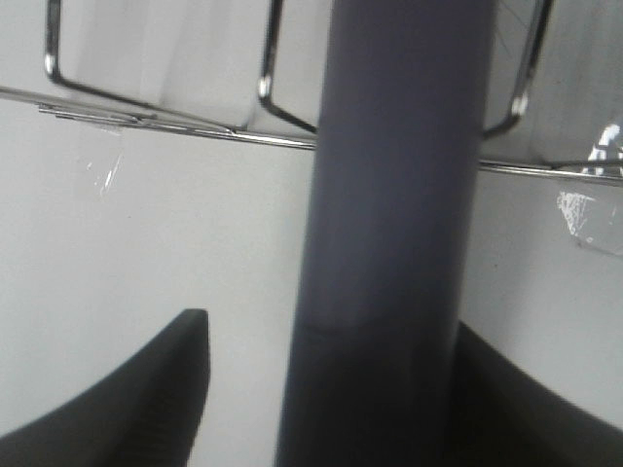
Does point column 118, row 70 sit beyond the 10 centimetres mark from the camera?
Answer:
Yes.
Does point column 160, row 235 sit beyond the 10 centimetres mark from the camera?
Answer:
Yes.
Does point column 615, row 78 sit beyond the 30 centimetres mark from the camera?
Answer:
No.
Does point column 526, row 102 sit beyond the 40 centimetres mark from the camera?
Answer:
No.
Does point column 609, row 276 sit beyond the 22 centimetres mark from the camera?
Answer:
No.
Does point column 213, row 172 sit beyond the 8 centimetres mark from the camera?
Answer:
Yes.
